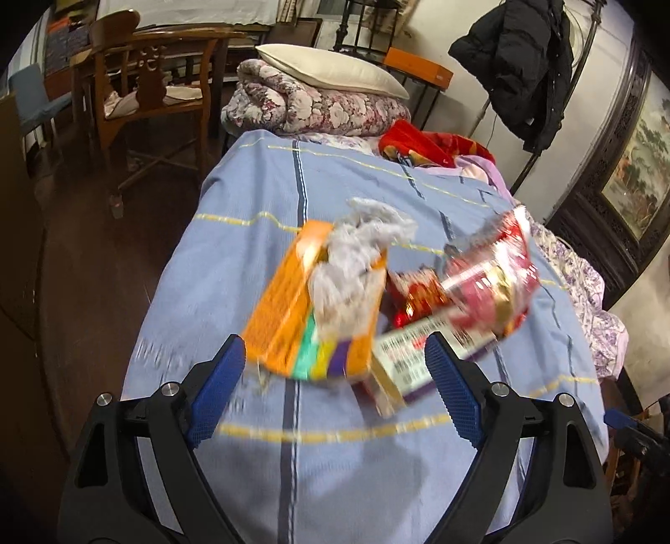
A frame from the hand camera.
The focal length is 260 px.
[request] Camera-to-barcoded carton at pixel (410, 356) range?
[reply] ~137 millimetres
[request] Camera-to-point (446, 281) range?
[reply] ~132 millimetres
[request] Camera-to-rolled floral quilt at pixel (318, 104) range?
[reply] ~750 millimetres
[request] Camera-to-point (273, 359) range?
[reply] ~129 millimetres
[request] Camera-to-red snack bag at pixel (490, 276) range?
[reply] ~123 millimetres
[request] Camera-to-pillow at pixel (331, 76) range?
[reply] ~748 millimetres
[request] What's the depth to point (241, 200)?
[reply] ~220 millimetres
[request] What is the distance between the camera and the blue bedsheet at pixel (259, 197)?
[reply] ~229 millimetres
